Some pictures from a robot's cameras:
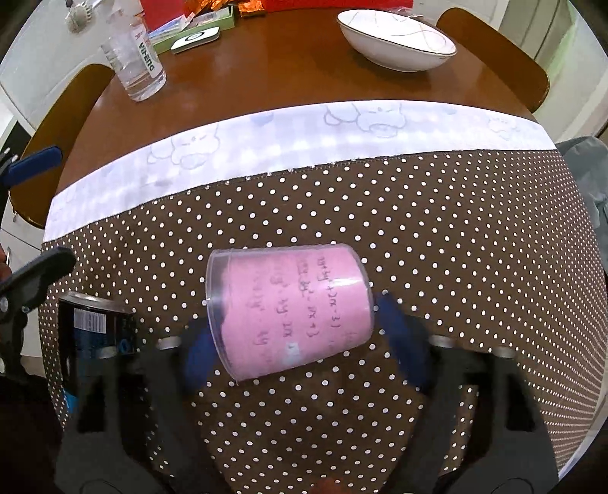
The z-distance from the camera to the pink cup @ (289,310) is 9 centimetres.
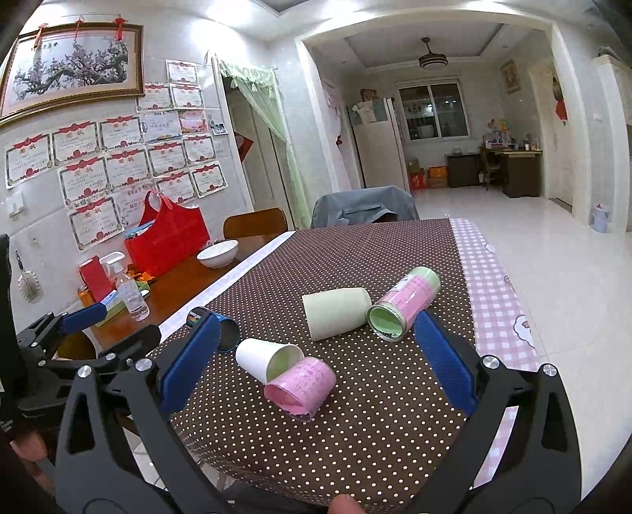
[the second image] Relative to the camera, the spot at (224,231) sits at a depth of 136 centimetres.
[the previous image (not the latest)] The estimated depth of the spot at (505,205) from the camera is 17 centimetres.
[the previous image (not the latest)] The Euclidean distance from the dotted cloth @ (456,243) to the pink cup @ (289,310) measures 14 centimetres.
